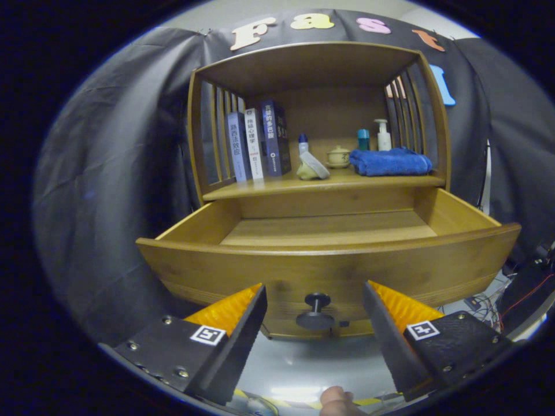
Prompt: Identify whichever of the surface at (383,294) and the surface at (407,167) lies farther from the camera.
A. the surface at (407,167)
B. the surface at (383,294)
Response: A. the surface at (407,167)

Prompt: Kindly provide the distance between the surface at (411,88) and the surface at (285,144).
A. 695 mm
B. 307 mm
C. 462 mm
Response: C. 462 mm

Prompt: Give me the depth of the surface at (337,130).
A. 1294 mm
B. 291 mm
C. 614 mm
Response: C. 614 mm

Prompt: Give the depth of the surface at (285,144) relative to the camera.
A. 1121 mm
B. 3603 mm
C. 2010 mm
D. 626 mm
Response: D. 626 mm

Prompt: Can you tell how far the surface at (287,298) is from the camera?
A. 177 mm
B. 363 mm
C. 253 mm
Response: A. 177 mm

